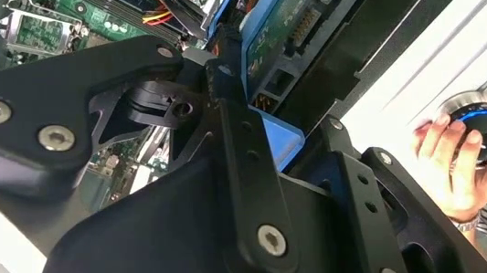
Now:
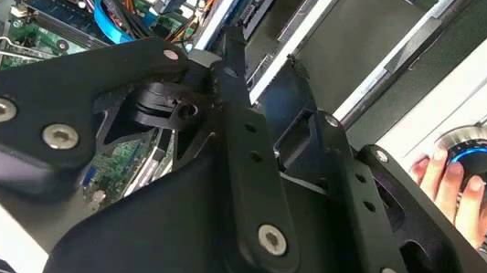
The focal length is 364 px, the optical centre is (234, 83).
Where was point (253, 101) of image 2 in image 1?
hidden
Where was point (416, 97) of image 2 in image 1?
[425, 22]
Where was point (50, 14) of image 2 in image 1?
out of view
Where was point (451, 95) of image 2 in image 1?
[454, 59]
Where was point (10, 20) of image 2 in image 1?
out of view
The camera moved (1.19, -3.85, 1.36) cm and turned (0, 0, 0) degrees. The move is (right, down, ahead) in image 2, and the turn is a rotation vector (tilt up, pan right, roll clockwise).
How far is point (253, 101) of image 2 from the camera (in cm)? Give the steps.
Match in image 1: hidden, so can't triangulate
Estimated depth ≈ 20.3 cm
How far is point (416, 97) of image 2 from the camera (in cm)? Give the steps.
Match in image 1: (425, 22)
Lens distortion: small
With the camera's turn undone = (425, 22) rotated by (0, 0, 0) degrees = (425, 22)
Shift in y = 22 − 97 = -75 px
Pixels from centre = 22 − 83 = -61 px
Depth = (focal length × move down − pixels from centre × move ahead) ÷ shift = (364 × (-3.85) − (-61) × 1.36) ÷ (-75) = (-1401.4 − (-82.96)) ÷ (-75) = -1318.44 ÷ (-75) = 17.6 cm
